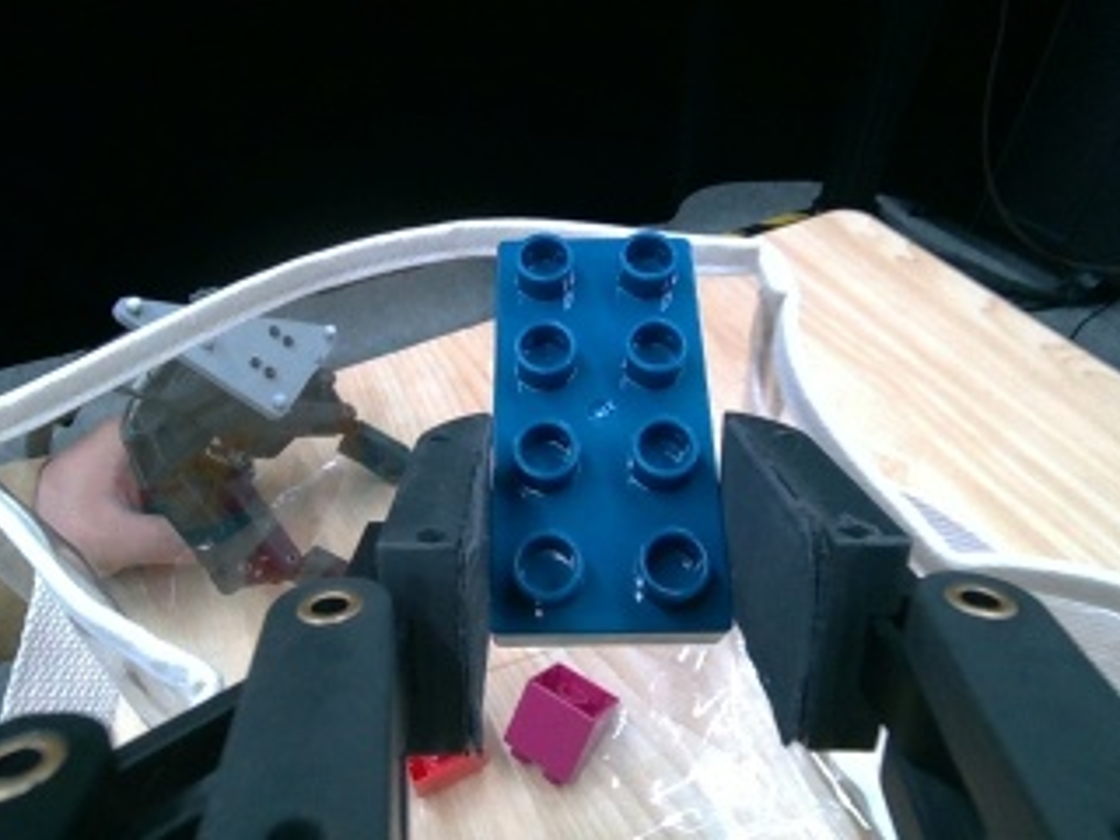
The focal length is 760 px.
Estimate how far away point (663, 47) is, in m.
1.31
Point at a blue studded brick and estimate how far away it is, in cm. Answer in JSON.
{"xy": [607, 428], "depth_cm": 12.5}
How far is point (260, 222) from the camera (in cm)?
125.1
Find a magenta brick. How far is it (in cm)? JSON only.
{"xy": [554, 715], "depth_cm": 29.5}
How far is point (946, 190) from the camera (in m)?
1.53
